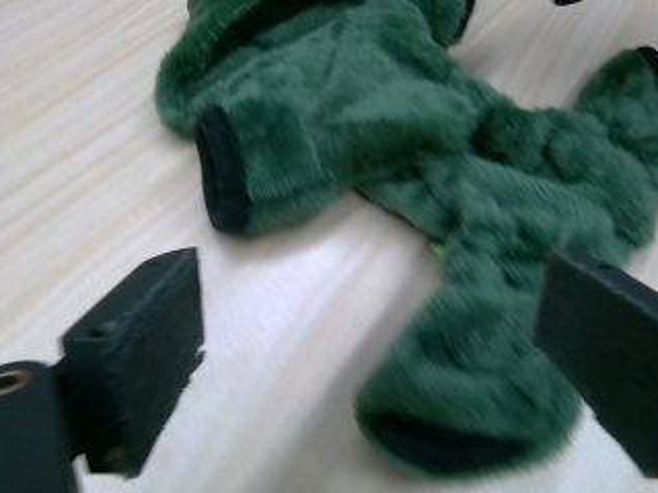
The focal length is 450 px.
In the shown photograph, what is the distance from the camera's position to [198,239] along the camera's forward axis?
0.19m

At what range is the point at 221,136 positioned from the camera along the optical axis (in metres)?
0.17

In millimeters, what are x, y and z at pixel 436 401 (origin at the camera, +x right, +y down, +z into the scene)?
(32, 46, 130)

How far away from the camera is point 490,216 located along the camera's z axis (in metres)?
0.17

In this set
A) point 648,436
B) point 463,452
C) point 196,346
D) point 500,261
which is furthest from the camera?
point 500,261

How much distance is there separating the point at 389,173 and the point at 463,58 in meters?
0.11

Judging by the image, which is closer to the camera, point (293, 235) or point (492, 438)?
point (492, 438)

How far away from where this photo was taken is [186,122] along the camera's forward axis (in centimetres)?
20.6

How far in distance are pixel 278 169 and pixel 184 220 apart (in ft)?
0.17

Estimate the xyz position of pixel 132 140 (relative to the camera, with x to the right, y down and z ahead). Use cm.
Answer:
(-9.6, -5.2, 21.7)

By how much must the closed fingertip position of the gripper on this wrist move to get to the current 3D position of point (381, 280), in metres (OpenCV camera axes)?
(0.011, 0.007, 0.070)

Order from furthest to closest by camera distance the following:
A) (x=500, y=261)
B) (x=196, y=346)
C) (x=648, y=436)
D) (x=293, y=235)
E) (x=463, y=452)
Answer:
(x=293, y=235) → (x=500, y=261) → (x=463, y=452) → (x=196, y=346) → (x=648, y=436)

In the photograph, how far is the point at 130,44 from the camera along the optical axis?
25.3 cm

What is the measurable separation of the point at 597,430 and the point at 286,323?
117 millimetres

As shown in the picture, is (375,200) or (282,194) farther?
(375,200)

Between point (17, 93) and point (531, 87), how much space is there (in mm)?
276

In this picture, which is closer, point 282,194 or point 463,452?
point 463,452

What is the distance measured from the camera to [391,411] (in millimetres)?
135

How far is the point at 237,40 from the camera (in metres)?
0.23

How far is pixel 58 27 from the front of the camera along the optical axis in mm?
259

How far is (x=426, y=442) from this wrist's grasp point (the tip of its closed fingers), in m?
0.06

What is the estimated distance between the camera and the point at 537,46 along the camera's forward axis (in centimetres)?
26.4

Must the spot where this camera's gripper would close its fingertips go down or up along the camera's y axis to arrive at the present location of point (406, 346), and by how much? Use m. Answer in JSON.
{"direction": "down", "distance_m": 0.025}

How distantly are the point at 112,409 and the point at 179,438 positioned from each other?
102mm

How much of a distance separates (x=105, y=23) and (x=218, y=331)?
0.688ft

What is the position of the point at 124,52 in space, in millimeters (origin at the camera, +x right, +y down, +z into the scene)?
(-116, -110, 250)

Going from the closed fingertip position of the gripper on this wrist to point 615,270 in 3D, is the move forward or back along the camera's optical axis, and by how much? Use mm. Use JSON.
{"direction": "back", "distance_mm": 38}
